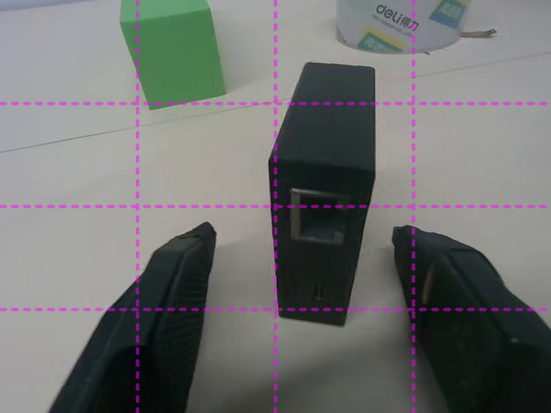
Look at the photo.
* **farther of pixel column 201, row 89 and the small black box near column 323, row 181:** pixel column 201, row 89
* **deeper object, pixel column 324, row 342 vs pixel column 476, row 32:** pixel column 476, row 32
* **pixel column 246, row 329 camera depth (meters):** 0.096
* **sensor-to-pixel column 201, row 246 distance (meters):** 0.091
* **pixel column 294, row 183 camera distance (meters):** 0.069
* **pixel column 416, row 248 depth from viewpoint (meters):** 0.087
